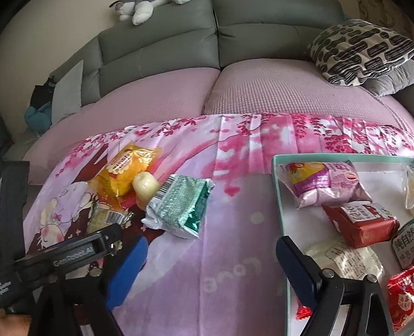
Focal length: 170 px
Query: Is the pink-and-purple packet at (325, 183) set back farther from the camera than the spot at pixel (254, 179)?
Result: No
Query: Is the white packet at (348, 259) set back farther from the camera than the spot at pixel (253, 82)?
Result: No
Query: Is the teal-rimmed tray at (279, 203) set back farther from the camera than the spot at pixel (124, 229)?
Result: No
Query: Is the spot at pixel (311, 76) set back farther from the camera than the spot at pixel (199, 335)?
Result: Yes
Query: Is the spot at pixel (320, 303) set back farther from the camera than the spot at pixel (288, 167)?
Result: No
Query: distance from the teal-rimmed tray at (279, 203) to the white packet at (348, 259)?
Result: Measured point to point, the teal-rimmed tray at (279, 203) and the white packet at (348, 259) are 3.4 inches apart.
